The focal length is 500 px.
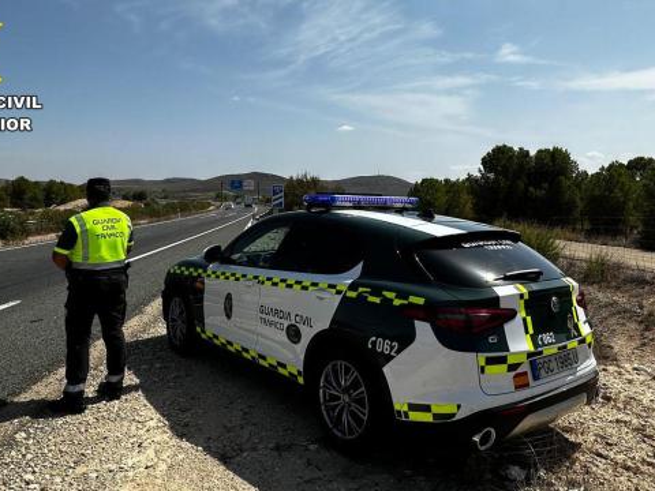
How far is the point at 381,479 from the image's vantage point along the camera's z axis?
320 cm

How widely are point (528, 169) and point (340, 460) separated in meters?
25.5

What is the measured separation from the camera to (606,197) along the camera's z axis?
2357 cm

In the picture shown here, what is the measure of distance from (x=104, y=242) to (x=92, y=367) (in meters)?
1.68

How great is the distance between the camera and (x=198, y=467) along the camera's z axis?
3292 millimetres

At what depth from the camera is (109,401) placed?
14.2ft

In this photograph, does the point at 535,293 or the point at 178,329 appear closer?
the point at 535,293

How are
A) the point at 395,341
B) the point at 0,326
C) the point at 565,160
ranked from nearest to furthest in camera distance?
the point at 395,341
the point at 0,326
the point at 565,160

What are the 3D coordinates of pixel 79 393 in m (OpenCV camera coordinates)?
(-2.10, 1.26, 4.11)

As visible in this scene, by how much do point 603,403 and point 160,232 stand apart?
27.5 meters

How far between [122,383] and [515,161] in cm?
2564

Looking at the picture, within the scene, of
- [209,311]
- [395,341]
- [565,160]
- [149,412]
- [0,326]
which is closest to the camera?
[395,341]

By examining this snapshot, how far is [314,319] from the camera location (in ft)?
11.8

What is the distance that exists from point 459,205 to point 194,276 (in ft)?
66.1

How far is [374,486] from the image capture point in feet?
10.3

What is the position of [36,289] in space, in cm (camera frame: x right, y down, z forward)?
(-588, 90, 974)

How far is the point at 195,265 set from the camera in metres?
5.27

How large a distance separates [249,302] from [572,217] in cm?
2348

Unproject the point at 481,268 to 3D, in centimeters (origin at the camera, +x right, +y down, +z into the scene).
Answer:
(98, 14, 322)

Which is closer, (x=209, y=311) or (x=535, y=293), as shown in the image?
(x=535, y=293)

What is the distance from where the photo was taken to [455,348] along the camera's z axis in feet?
9.31

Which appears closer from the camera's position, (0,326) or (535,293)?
(535,293)

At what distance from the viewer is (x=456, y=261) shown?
10.6 ft
